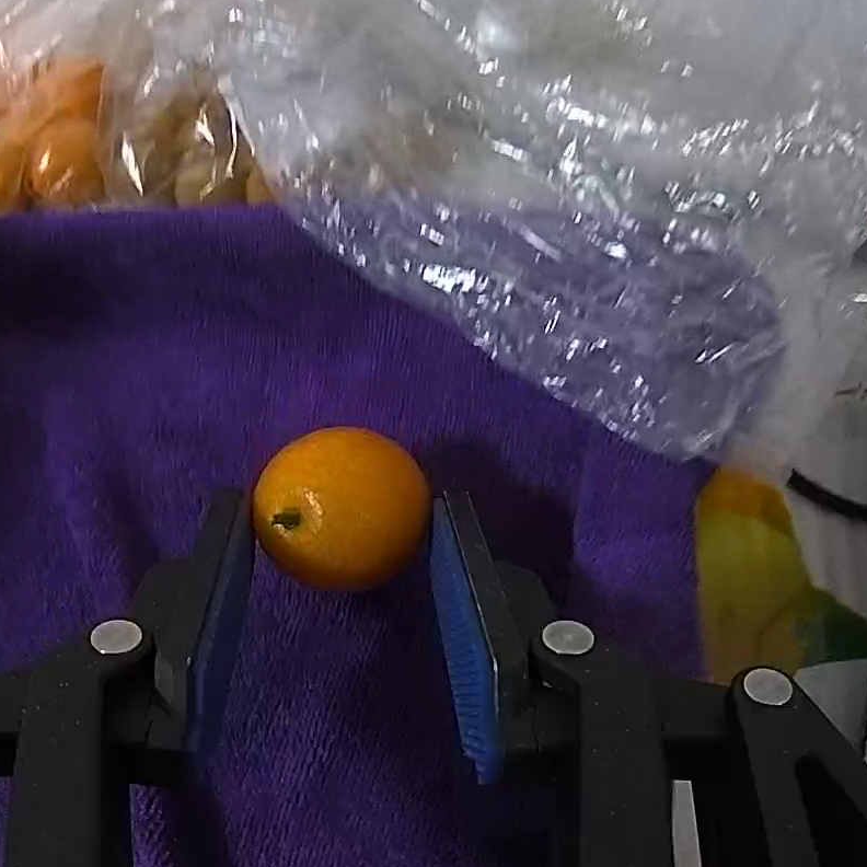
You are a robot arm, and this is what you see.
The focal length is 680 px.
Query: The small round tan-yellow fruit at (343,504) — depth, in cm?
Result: The depth is 11.0 cm.
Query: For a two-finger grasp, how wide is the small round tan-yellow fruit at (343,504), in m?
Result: roughly 0.031 m
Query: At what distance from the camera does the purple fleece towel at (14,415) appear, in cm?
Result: 17.7 cm from the camera.
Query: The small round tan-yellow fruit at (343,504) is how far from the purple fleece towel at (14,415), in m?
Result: Roughly 0.115 m.
